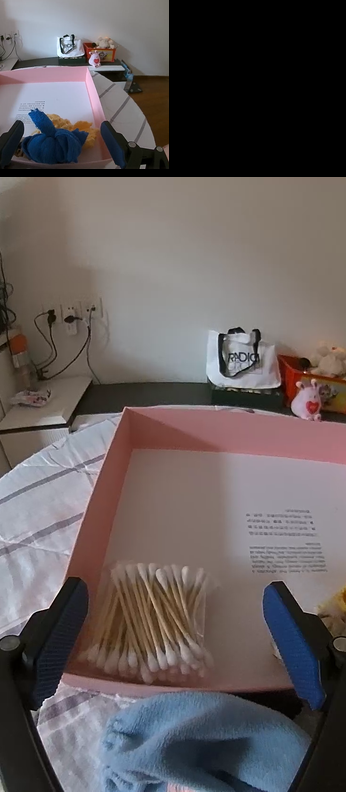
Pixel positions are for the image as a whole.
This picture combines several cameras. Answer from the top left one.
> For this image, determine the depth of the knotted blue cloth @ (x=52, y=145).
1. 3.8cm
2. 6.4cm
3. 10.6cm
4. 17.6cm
3
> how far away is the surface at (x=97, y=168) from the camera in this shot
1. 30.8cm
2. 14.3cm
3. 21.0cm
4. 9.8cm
2
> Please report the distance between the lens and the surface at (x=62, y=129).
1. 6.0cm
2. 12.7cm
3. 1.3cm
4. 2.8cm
2
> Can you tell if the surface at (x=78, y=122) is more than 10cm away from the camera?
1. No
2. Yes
2
